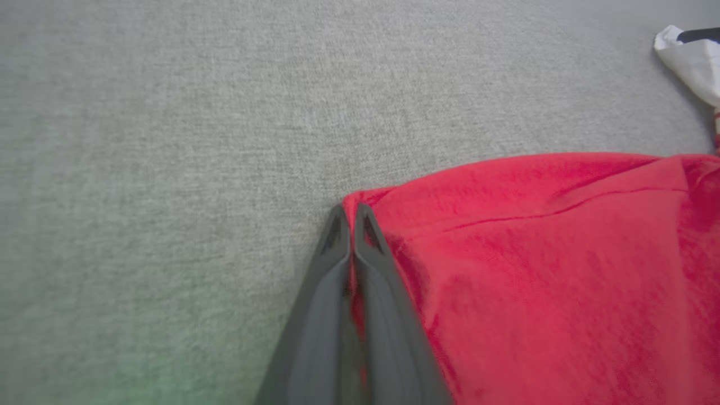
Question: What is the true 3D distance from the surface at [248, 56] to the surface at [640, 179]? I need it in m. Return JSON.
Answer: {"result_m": 0.183}

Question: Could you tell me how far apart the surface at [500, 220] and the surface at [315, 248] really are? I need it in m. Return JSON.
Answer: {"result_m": 0.069}

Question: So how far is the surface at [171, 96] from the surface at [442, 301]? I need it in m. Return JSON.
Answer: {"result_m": 0.116}

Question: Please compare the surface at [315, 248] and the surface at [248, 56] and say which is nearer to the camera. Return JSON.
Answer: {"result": "surface at [315, 248]"}

